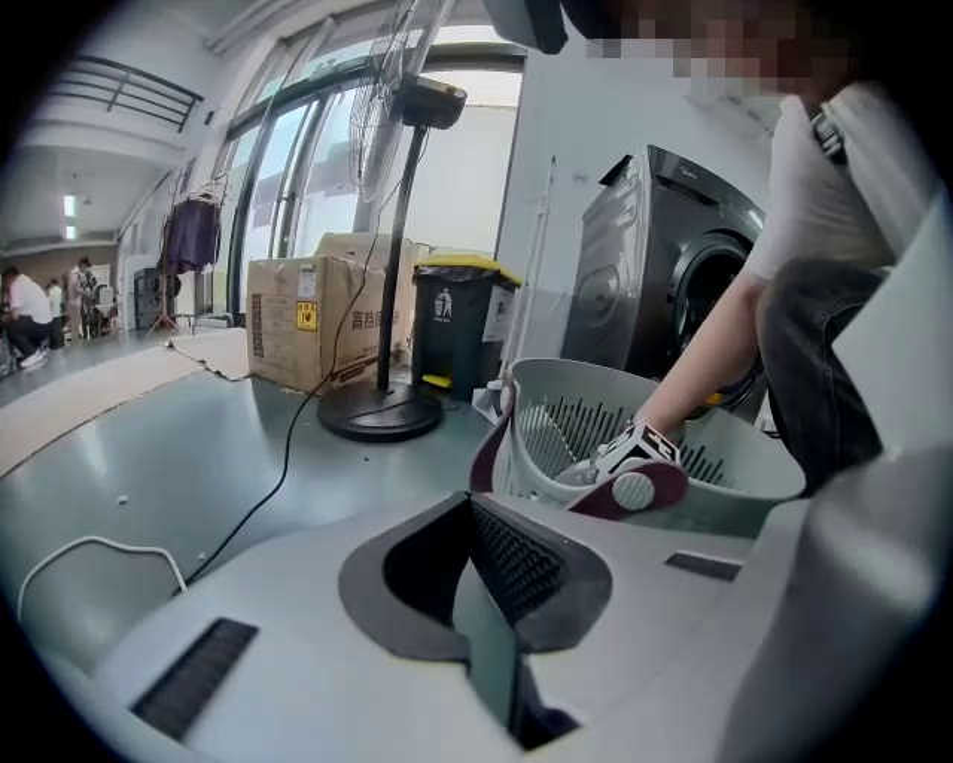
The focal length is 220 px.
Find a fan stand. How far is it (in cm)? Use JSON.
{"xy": [384, 412], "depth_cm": 60.9}
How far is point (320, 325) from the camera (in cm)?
62.4
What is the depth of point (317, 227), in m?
1.337
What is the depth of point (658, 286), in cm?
37.3
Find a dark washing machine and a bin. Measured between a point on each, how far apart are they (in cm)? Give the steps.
Dark washing machine: pixel (641, 316), depth ~ 39.6 cm
Bin: pixel (465, 292), depth ~ 77.6 cm
Gap across the image ~ 42.1 cm
Depth gap = 77.6 - 39.6 = 38.0 cm
Distance = sqrt(gap across the image**2 + depth gap**2) = sqrt(42.1**2 + 38.0**2) = 56.7 cm
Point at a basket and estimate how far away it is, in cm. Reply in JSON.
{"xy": [568, 406], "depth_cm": 36.3}
